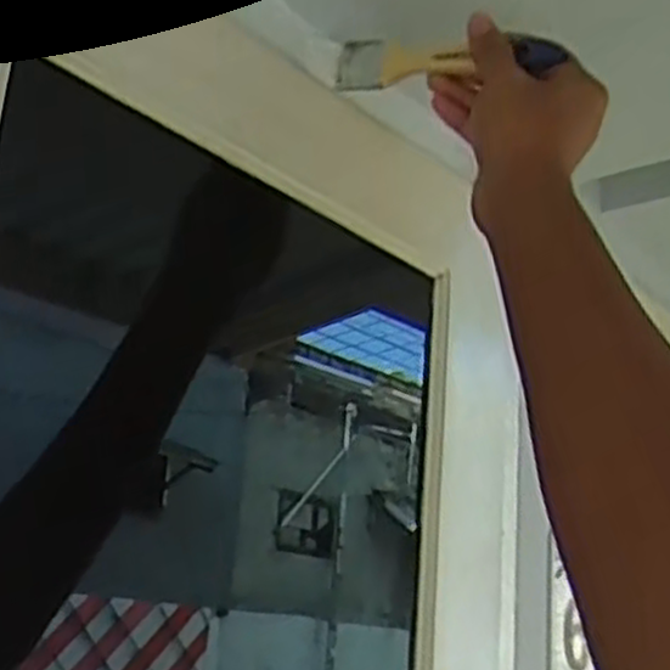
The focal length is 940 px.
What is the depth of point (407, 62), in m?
0.582
